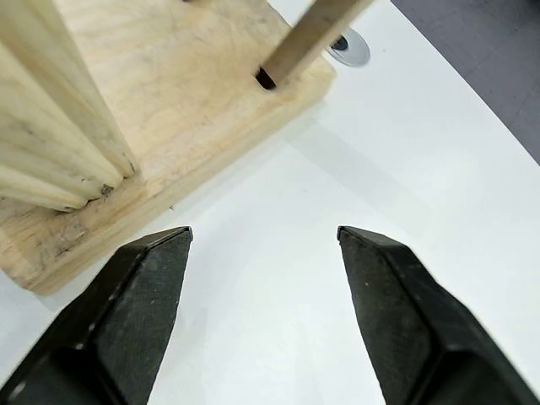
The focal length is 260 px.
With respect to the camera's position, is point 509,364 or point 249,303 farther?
point 249,303

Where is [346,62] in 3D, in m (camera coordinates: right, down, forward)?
(0.080, -0.158, 0.259)

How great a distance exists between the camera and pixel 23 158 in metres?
0.072

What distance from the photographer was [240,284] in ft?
0.506

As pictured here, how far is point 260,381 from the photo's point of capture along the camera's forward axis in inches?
5.56

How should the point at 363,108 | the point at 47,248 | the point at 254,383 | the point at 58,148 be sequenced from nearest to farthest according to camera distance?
the point at 58,148
the point at 47,248
the point at 254,383
the point at 363,108

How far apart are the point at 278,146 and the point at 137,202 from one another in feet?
0.367

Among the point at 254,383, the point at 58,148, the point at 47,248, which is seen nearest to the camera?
the point at 58,148

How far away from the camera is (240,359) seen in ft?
0.466

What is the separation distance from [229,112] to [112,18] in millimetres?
93

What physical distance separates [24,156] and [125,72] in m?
0.104

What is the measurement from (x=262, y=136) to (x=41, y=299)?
0.523 ft

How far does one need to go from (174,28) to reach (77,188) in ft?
0.437

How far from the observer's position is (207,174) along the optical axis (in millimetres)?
160

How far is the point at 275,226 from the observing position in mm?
173

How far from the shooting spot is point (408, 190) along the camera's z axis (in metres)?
0.227

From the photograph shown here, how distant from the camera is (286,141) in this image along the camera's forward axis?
0.661 feet

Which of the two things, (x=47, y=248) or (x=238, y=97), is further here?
(x=238, y=97)

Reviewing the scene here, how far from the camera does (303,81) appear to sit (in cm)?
19.1

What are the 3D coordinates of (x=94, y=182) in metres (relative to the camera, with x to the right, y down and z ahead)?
(-0.075, -0.015, 0.111)

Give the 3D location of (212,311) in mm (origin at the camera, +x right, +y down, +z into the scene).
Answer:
(-31, 53, 145)

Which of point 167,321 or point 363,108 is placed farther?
point 363,108

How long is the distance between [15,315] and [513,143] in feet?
1.567
